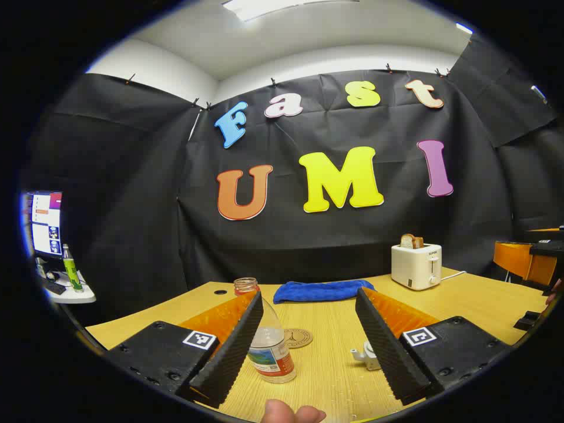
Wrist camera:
Query: How much farther away does the point at <286, 137> sit than the point at <358, 255> in cm? Answer in JSON.
Result: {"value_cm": 15.6}
Query: By how much does the camera's distance to the point at <165, 295> exceed its distance to the point at <376, 304> in cm? Answer in JSON.
Result: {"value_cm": 66.2}
Query: Please identify which of the point at <302, 143> and the point at <224, 162> is nearest the camera. Answer in JSON.
Result: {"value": "point at <302, 143>"}
Query: Can you tell if the point at <433, 104> is more than 24 centimetres away from the camera? Answer in JSON.
Result: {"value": true}
